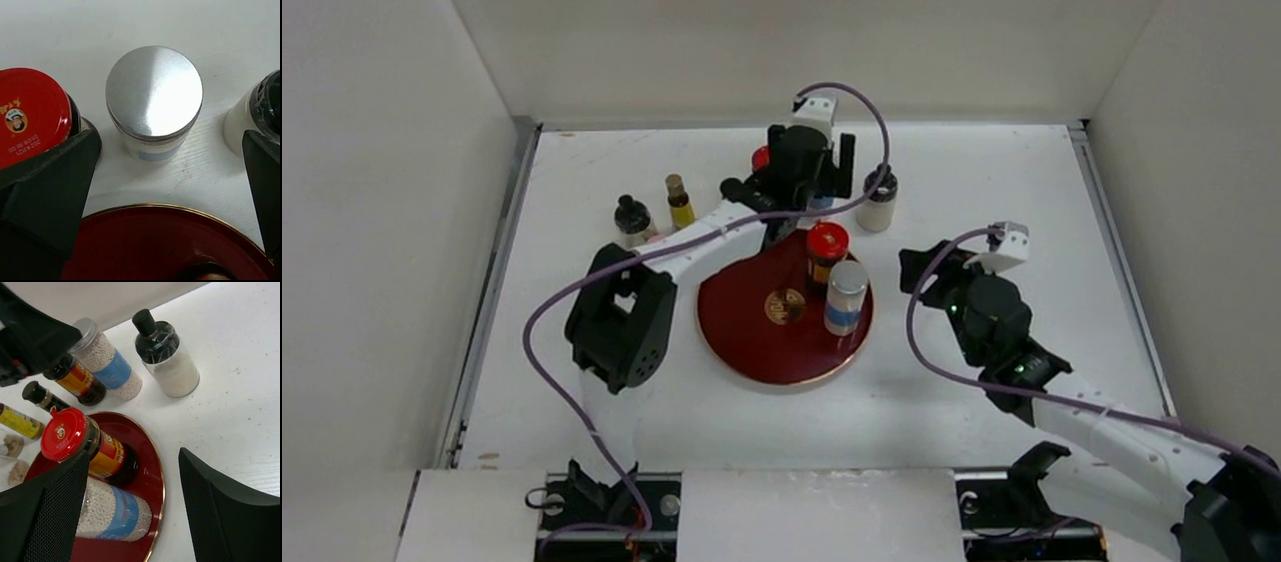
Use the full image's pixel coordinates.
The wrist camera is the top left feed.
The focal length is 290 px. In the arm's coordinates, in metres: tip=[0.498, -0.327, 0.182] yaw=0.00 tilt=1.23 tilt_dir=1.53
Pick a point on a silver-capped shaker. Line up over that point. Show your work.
Silver-capped shaker: pixel (155, 92)
Where the gripper would land: (166, 145)
Error right in the image ≈ -0.007 m
Error up in the image ≈ 0.029 m
Image right, in the arm's axes = (cos(yaw), sin(yaw)) = (cos(0.00), sin(0.00)) = (1.000, 0.000)
Image up, in the arm's axes = (-sin(yaw), cos(yaw)) = (0.000, 1.000)
Move = error right × image right + error up × image up = -0.007 × (1.000, 0.000) + 0.029 × (0.000, 1.000) = (-0.007, 0.029) m
New position = tip + move = (0.498, -0.327) + (-0.007, 0.029) = (0.491, -0.298) m
Distance to move = √((-0.007)² + 0.029²) = 0.030 m
Lined up already (within 0.02 m)? 0.030 ≥ 0.02, so no
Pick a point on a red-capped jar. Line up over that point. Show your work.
Red-capped jar: pixel (12, 117)
Where the gripper would land: (166, 145)
Error right in the image ≈ -0.092 m
Error up in the image ≈ 0.017 m
Image right, in the arm's axes = (cos(yaw), sin(yaw)) = (cos(0.00), sin(0.00)) = (1.000, 0.000)
Image up, in the arm's axes = (-sin(yaw), cos(yaw)) = (0.000, 1.000)
Move = error right × image right + error up × image up = -0.092 × (1.000, 0.000) + 0.017 × (0.000, 1.000) = (-0.092, 0.017) m
New position = tip + move = (0.498, -0.327) + (-0.092, 0.017) = (0.406, -0.310) m
Distance to move = √((-0.092)² + 0.017²) = 0.094 m
Lined up already (within 0.02 m)? 0.094 ≥ 0.02, so no
